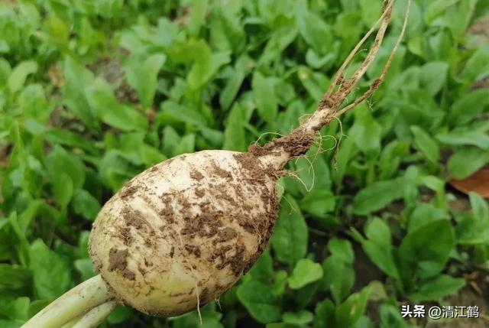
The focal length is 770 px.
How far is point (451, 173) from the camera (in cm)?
61.6
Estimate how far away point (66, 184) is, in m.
0.574
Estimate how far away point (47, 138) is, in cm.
61.4
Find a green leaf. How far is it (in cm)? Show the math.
Location: (78, 92)
Endpoints: (68, 56), (91, 128)
Size in pixels = √((91 - 68)² + (128 - 56)²) = 76 px
Actual size ≈ 6.5 cm
Distance = focal length × actual size / size in pixels = 770 × 6.5 / 76 = 65.9 cm
